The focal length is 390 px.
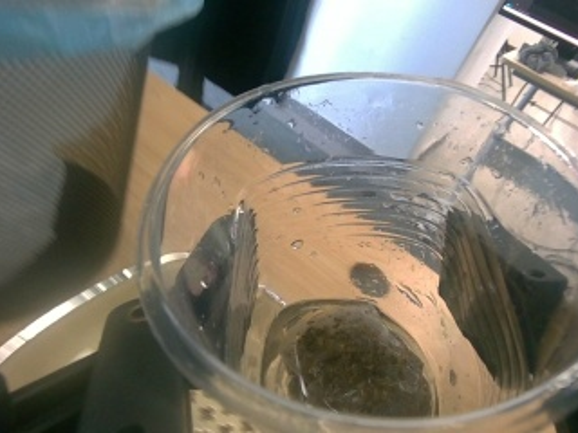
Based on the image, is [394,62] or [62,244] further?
[394,62]

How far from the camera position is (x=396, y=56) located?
1604mm

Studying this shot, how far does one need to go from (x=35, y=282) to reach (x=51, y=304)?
2.0 centimetres

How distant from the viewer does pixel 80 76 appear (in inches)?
8.46

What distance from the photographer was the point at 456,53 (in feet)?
4.854

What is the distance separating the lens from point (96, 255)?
34.3 cm

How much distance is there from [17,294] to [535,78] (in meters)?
1.431

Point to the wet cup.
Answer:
[369, 181]

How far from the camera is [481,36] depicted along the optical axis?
145.5cm

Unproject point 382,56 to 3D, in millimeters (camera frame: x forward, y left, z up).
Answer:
(1635, -396, 677)

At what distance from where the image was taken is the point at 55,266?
1.032 feet

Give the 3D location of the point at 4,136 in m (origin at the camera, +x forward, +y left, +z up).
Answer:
(0.213, 0.146, 0.042)

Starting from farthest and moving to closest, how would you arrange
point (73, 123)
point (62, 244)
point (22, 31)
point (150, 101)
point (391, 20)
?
point (391, 20) → point (150, 101) → point (62, 244) → point (73, 123) → point (22, 31)

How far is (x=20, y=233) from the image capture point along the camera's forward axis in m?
0.274

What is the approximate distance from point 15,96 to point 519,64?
141.1 centimetres

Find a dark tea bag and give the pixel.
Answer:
(351, 361)

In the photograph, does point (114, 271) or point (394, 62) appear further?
point (394, 62)

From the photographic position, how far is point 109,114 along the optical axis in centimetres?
25.1
